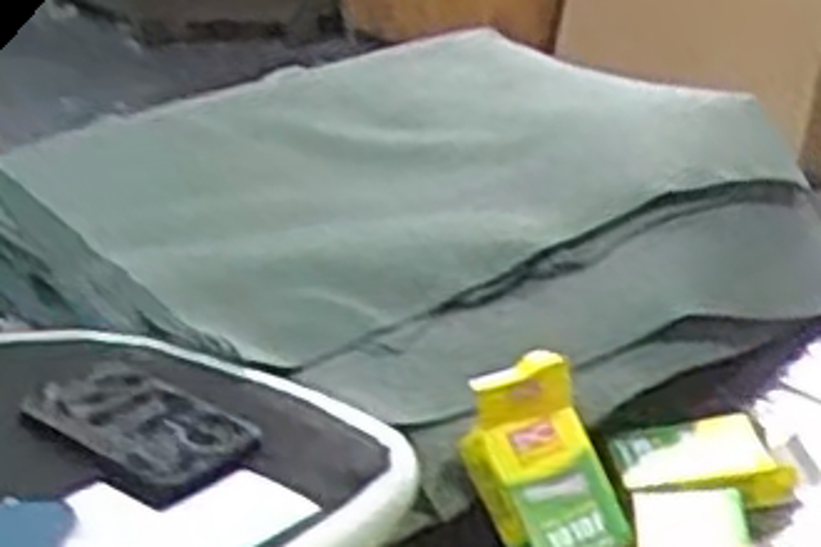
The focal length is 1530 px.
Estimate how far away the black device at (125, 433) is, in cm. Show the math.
Opposite edges: (45, 383), (223, 476)
True size ≈ 13.0 cm
Size in pixels = √((223 - 45)² + (476 - 383)²) = 201 px
Depth = focal length · true size / size in pixels = 1530 · 13.0 / 201 = 99.0 cm
